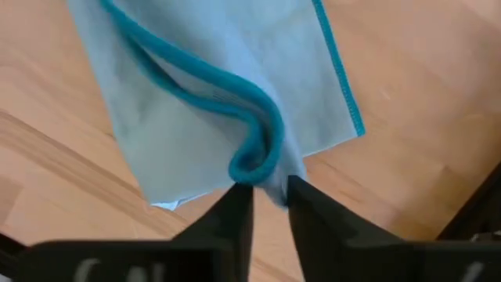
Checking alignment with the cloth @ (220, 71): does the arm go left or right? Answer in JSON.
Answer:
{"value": "left"}
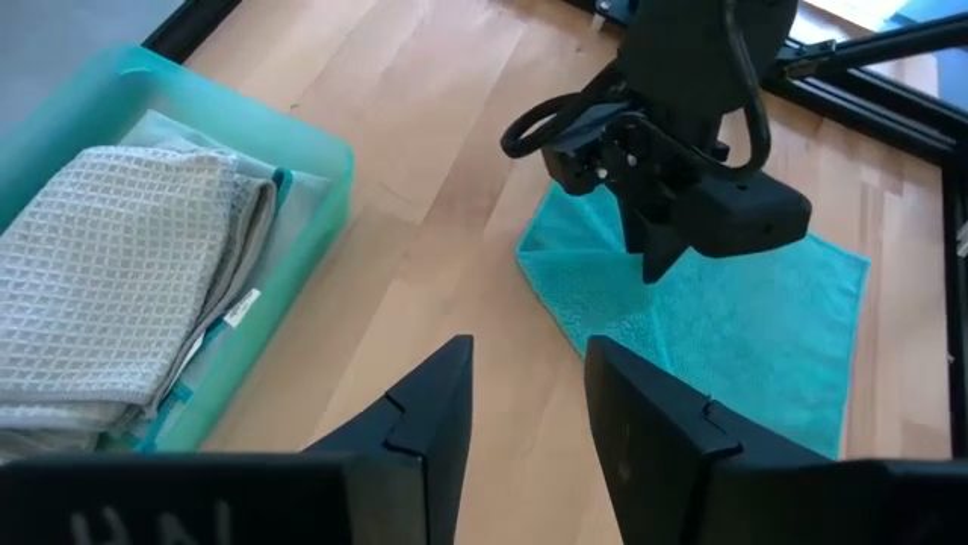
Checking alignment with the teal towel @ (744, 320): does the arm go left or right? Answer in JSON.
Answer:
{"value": "right"}
